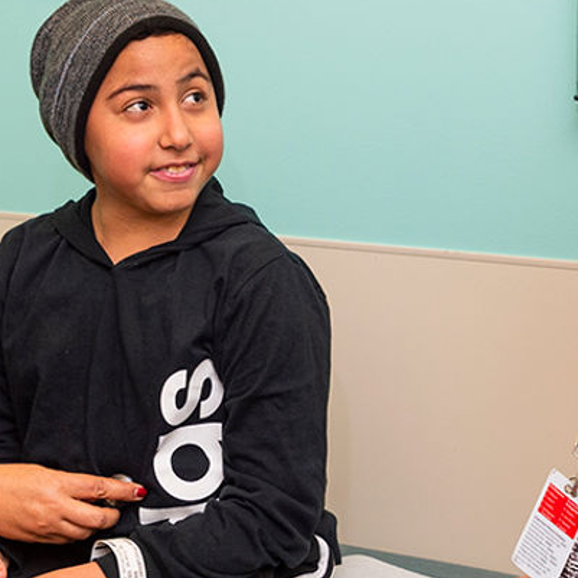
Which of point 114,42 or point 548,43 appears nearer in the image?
point 114,42

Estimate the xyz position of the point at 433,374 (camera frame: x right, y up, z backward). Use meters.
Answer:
(0.23, -0.14, -2.18)

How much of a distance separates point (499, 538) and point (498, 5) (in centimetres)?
84

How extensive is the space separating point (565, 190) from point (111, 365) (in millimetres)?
788

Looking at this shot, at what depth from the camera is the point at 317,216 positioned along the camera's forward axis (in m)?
2.27

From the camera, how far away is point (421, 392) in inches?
86.6

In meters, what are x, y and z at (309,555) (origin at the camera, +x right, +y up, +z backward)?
(0.02, -0.33, -1.69)

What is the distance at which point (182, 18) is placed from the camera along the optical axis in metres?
1.66

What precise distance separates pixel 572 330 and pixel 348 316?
386 millimetres

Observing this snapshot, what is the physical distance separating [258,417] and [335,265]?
2.29 feet

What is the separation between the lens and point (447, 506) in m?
2.20

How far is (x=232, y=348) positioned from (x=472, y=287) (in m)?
0.63

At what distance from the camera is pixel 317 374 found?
5.36 feet

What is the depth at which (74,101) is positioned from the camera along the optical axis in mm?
1645

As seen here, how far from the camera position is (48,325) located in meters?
1.71

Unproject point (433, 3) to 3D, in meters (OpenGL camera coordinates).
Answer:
(0.23, 0.45, -2.11)

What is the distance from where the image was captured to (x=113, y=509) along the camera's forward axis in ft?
5.27

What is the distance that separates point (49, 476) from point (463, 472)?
82 cm

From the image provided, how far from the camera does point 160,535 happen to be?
157 cm

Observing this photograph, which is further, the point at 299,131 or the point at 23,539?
the point at 299,131

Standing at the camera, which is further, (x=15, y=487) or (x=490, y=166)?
(x=490, y=166)
